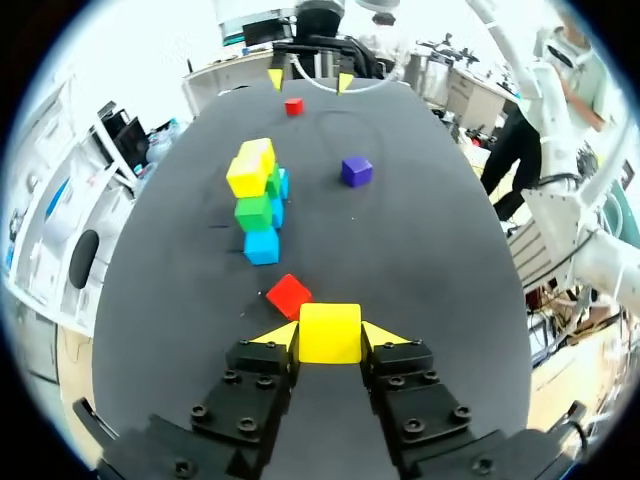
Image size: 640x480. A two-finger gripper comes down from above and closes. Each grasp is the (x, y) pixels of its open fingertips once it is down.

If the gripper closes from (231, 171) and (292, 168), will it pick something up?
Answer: Yes

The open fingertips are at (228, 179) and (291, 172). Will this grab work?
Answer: Yes

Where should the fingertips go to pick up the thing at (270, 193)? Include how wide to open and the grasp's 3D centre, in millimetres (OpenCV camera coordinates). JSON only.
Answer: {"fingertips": [[224, 185], [289, 179]], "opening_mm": 76, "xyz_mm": [-80, -67, 209]}

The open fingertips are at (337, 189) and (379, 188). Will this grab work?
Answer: No

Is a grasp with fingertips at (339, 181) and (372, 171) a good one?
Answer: Yes

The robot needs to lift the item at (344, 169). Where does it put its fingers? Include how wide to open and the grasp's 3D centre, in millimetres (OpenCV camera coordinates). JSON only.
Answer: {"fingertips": [[335, 177], [375, 176]], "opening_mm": 58, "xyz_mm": [38, -96, 286]}

